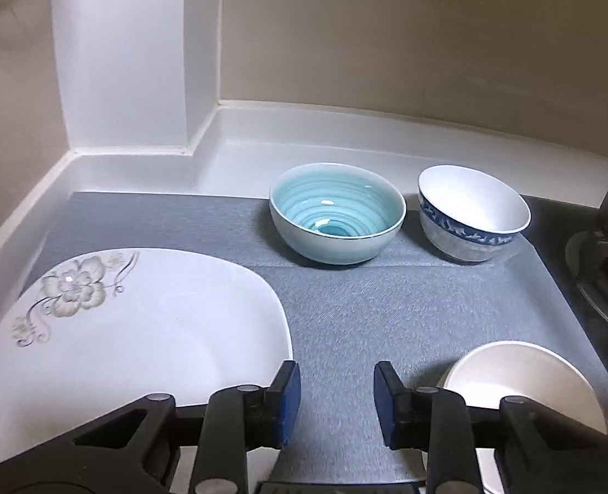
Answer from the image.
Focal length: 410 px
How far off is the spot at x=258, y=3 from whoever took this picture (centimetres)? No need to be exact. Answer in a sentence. The range from the camera to the spot at x=258, y=3 is 45 centimetres.
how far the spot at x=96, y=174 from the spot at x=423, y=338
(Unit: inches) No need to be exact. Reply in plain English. Straight-line distance, the spot at x=96, y=174 to the spot at x=423, y=338: 15 inches.
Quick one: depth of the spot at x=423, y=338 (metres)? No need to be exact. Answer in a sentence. From where the picture was taken, the spot at x=423, y=338 is about 0.31 metres away.
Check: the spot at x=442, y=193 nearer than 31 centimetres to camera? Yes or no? no
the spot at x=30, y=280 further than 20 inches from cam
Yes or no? no
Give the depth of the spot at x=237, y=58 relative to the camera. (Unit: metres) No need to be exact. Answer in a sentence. The spot at x=237, y=58 is at a depth of 0.50 metres.
